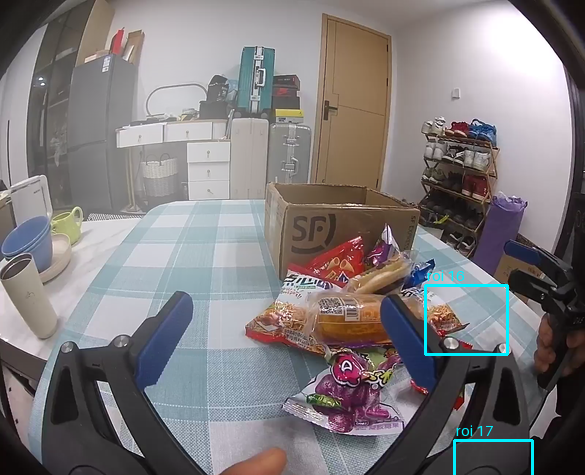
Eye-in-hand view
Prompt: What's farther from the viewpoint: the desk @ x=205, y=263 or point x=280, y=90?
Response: point x=280, y=90

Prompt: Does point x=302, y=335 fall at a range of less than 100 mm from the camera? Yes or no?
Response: no

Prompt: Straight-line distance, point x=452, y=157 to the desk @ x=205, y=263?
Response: about 2123 mm

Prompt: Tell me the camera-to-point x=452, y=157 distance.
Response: about 1545 mm

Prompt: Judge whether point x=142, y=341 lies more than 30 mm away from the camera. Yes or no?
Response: yes

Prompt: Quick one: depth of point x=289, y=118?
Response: about 2005 mm

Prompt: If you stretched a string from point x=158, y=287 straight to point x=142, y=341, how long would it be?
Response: about 280 mm

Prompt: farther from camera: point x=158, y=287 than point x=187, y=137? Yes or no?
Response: no

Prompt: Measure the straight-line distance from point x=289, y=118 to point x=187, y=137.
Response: about 983 mm

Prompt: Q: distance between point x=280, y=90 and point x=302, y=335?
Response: about 2280 mm

